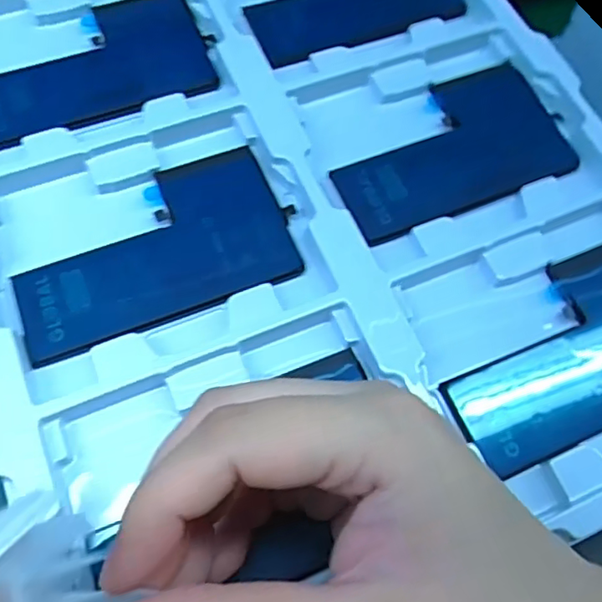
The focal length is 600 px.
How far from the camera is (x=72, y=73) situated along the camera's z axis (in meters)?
0.277

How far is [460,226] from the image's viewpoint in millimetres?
250

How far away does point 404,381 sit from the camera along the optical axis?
0.216 m

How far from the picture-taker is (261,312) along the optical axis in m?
0.229

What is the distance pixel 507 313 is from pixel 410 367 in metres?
0.053

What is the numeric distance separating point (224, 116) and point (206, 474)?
0.182 m

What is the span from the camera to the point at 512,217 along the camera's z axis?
25.2 centimetres

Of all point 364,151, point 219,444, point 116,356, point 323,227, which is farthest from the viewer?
point 364,151

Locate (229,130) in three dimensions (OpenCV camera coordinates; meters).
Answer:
(-0.032, -0.076, 0.267)

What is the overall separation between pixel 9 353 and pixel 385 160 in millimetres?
172

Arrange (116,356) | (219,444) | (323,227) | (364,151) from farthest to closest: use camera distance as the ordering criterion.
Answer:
(364,151), (323,227), (116,356), (219,444)

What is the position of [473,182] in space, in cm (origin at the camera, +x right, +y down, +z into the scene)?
(7.6, -5.2, 26.3)

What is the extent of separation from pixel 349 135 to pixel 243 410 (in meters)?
0.171

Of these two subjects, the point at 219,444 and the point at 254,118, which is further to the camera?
the point at 254,118

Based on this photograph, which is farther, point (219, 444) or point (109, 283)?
point (109, 283)

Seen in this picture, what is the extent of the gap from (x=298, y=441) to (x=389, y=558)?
0.033 m

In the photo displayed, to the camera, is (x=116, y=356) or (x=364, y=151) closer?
(x=116, y=356)

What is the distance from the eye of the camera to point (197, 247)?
241mm

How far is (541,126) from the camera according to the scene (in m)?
0.284

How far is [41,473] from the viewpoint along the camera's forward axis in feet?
0.645

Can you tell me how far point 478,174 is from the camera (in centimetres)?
26.6

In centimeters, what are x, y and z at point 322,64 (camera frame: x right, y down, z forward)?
(1.0, -11.2, 28.3)

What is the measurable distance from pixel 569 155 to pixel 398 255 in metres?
0.103
